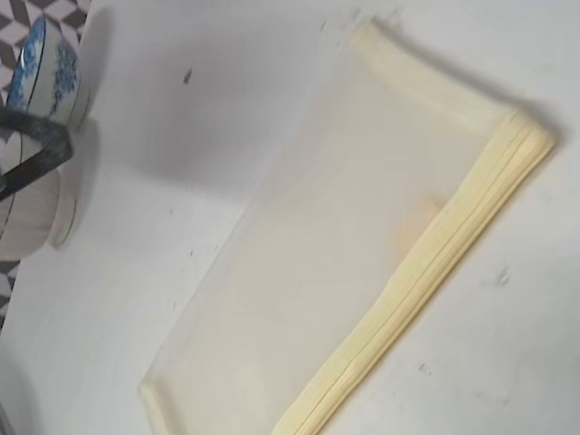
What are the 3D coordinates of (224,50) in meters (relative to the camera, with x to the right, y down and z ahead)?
(-0.041, -0.095, 0.363)

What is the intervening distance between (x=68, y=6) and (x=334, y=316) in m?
0.569

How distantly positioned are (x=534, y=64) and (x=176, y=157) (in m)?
0.236

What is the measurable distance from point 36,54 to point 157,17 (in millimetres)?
160

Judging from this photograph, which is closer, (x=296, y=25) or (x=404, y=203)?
(x=404, y=203)

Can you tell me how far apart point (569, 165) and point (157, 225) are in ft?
0.843

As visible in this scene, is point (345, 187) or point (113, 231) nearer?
point (345, 187)

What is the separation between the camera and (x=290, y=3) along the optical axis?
1.054 ft

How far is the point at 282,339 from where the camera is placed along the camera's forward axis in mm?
234

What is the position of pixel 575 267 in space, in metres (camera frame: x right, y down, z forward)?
(0.081, 0.014, 0.155)

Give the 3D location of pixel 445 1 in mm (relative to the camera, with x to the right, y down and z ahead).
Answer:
(61, -76, 232)

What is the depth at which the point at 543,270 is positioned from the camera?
16.1 cm

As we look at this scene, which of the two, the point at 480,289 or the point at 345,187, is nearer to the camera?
the point at 480,289

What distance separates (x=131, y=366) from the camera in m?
0.328

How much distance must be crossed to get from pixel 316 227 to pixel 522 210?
9.2 cm

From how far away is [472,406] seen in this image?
0.160 metres

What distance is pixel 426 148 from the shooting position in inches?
8.36

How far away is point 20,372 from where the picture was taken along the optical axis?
18.81 inches

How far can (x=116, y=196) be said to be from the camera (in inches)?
16.70

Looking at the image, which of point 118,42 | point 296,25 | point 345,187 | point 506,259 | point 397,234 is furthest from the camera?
point 118,42

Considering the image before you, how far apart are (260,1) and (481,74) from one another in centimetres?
17.9

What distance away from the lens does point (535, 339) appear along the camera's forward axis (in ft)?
0.506

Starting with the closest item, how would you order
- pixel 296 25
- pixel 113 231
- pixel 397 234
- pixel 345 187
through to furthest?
pixel 397 234
pixel 345 187
pixel 296 25
pixel 113 231
